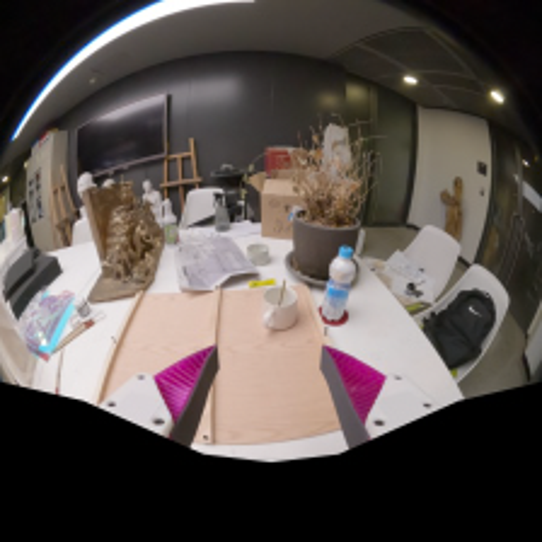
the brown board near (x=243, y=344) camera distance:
48.1 cm
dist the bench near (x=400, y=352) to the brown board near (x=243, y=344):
40.4 cm
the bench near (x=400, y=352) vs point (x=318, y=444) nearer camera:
point (x=318, y=444)
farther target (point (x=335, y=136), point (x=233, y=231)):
point (x=335, y=136)
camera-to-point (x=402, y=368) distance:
39.7 cm
